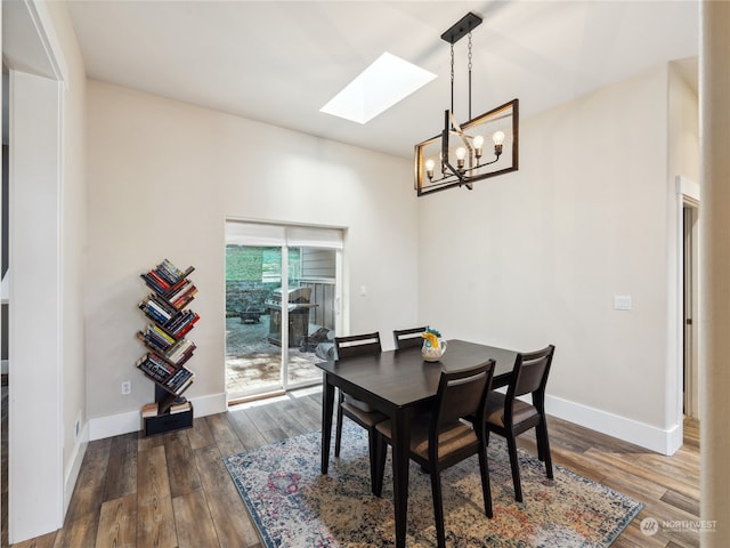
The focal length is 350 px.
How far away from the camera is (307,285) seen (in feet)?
14.5

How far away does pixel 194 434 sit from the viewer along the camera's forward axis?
120 inches

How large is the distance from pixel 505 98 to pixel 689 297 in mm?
2635

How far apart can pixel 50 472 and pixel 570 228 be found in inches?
168

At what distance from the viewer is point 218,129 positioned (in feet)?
11.7

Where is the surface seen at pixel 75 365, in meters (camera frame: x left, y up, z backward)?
(2.12, -0.67, -2.54)

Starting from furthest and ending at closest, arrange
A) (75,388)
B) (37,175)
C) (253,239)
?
(253,239) → (75,388) → (37,175)

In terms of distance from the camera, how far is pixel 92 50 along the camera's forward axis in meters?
2.63

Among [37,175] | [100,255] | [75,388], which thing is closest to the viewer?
[37,175]

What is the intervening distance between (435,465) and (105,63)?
12.4 feet

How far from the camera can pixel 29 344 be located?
1828mm

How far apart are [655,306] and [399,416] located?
2.49m

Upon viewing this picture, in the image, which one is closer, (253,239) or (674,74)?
(674,74)

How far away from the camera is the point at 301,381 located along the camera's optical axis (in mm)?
4297

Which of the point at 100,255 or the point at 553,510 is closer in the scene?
the point at 553,510

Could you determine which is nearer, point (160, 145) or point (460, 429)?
point (460, 429)

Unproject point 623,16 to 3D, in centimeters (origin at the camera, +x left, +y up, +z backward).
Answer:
(-169, 169, -226)

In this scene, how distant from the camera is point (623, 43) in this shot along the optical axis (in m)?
2.53

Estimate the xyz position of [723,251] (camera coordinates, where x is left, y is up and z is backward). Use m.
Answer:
(-0.57, 0.04, -0.55)

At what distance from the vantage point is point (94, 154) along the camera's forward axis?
300 cm

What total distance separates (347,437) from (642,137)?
140 inches

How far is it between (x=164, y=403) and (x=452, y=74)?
3.72m

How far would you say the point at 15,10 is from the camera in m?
1.46
